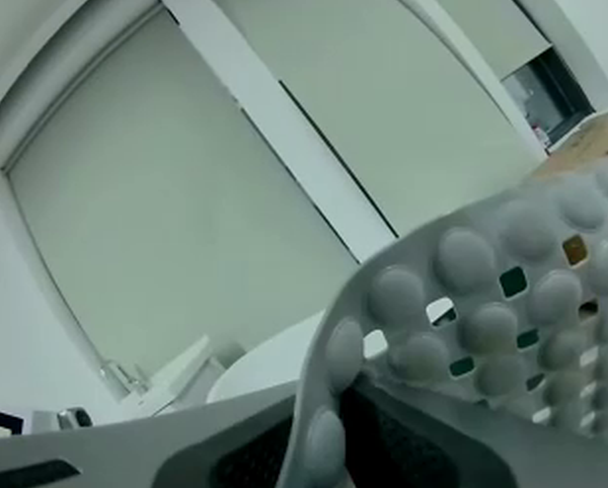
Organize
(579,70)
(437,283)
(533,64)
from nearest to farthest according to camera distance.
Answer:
1. (437,283)
2. (579,70)
3. (533,64)

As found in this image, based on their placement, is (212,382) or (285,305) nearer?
(212,382)

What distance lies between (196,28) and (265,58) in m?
0.389

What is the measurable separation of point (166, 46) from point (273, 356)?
1.715m

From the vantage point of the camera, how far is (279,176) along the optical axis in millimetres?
1479

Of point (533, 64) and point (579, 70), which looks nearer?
point (579, 70)

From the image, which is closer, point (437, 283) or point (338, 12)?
point (437, 283)

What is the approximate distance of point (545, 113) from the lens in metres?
1.539

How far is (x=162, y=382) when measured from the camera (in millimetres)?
1156

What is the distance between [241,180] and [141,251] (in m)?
0.679

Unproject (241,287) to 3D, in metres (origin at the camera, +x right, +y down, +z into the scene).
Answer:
(-0.322, 0.223, 1.537)

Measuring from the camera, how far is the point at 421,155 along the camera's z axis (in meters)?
1.392

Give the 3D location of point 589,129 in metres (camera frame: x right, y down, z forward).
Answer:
(1.223, -0.499, 0.898)

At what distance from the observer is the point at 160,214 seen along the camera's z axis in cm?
153.6

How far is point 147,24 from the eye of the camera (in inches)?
56.95

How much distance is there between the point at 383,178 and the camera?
1412 mm

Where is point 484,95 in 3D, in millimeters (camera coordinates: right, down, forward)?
(909, -765, 1257)

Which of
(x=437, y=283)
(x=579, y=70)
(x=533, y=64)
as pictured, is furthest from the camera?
(x=533, y=64)

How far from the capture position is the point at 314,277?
150.5 centimetres

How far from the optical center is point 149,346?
1597 millimetres

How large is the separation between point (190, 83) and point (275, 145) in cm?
65.2

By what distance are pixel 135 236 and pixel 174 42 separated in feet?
3.594

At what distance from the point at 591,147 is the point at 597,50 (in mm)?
1030
